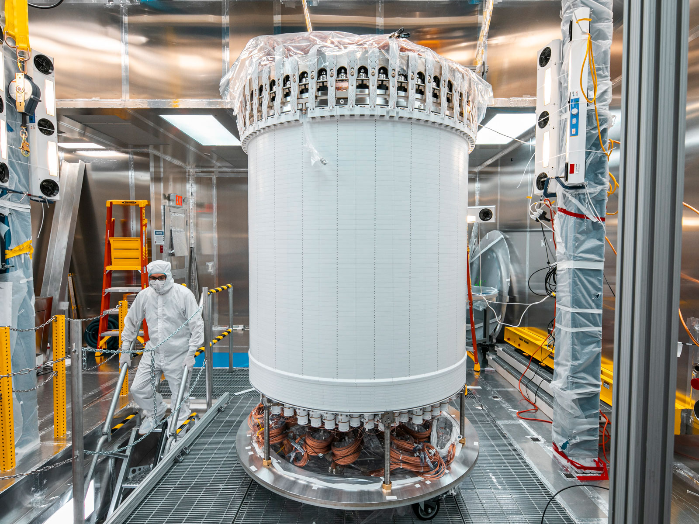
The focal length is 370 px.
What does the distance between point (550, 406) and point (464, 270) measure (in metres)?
2.58

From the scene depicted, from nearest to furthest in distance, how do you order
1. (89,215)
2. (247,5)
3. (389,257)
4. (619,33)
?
(389,257), (619,33), (247,5), (89,215)

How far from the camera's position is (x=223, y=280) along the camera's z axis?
8.48 meters

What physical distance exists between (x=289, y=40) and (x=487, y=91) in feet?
5.53

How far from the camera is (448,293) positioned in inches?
107

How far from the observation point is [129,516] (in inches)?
103

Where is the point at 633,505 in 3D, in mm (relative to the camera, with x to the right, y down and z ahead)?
(1259, 1083, 1635)

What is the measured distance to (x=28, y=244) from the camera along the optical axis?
395cm

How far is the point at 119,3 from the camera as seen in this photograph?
5184 millimetres

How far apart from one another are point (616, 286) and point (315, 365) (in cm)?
178

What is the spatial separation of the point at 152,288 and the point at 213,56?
11.1 ft

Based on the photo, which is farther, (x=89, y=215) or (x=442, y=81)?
(x=89, y=215)

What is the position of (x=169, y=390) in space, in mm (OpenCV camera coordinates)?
(-2663, 1899, 5457)

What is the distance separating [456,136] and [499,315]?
511 centimetres

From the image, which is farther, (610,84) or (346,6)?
(346,6)

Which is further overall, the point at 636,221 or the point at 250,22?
the point at 250,22

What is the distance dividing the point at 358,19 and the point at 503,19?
2.07m

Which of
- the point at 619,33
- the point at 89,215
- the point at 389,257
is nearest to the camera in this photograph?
the point at 389,257

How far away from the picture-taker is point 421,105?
2.46m

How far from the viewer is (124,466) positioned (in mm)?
4262

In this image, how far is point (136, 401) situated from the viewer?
15.4ft

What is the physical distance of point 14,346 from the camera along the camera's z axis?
387cm

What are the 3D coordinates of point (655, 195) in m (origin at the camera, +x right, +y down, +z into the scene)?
(1.30, -0.28, 1.56)
